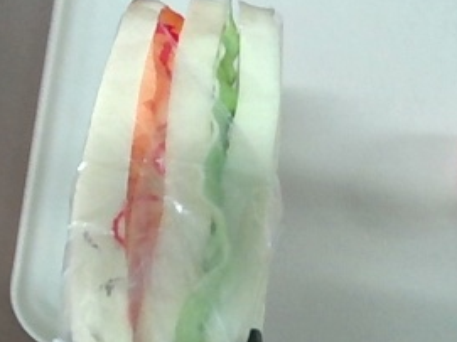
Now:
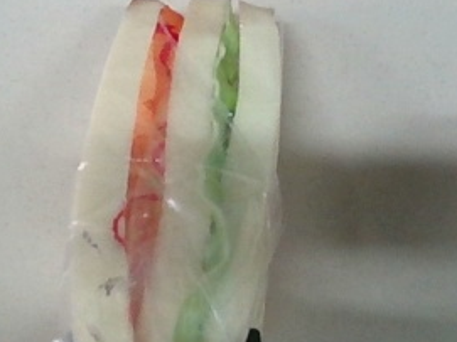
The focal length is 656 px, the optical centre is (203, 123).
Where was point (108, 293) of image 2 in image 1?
moved
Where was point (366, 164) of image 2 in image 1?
[369, 154]
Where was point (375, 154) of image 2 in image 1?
[375, 148]
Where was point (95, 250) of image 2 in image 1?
moved
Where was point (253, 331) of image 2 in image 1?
on the gripper
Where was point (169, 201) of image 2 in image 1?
moved
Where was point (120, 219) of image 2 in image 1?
moved
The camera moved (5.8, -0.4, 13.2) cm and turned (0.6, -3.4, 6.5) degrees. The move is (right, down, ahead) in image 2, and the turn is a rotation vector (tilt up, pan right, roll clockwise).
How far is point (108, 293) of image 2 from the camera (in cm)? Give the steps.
Match in image 1: it moved, so can't triangulate
Depth by eye: about 13.7 cm
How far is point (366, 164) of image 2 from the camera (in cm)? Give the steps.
Match in image 1: (369, 154)
Lens distortion: small
Without the rotation = (369, 154) rotated by (-0.6, 3.4, -6.5) degrees = (414, 140)
Parallax in x = 414 - 366 = 48 px
Pixels from centre = 414 - 203 = 211 px
Depth = (focal length * move right - pixels from centre * move ahead) / parallax = (656 * 5.8 - 211 * 13.2) / 48 = (3804.8 - 2785.2) / 48 = 1019.6 / 48 = 21.2 cm
